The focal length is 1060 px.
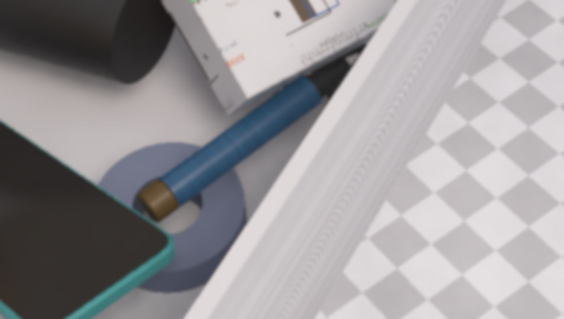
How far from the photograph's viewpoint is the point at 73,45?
0.492 meters

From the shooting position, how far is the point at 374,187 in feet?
1.536

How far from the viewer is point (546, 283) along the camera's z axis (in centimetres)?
47.2

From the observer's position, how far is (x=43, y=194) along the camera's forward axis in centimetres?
47.0

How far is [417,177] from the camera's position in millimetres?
507

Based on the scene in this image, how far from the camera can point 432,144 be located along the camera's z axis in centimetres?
51.7

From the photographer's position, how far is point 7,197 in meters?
0.470

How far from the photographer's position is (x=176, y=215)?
1.623 ft
